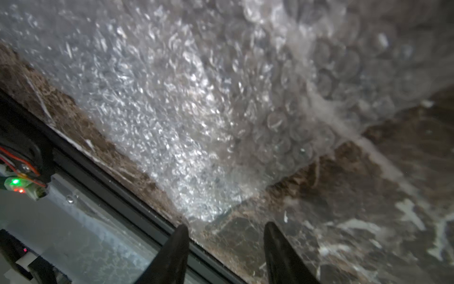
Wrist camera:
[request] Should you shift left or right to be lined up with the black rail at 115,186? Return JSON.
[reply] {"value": "left"}
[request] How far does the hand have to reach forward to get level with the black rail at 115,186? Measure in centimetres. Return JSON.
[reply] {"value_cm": 5.4}
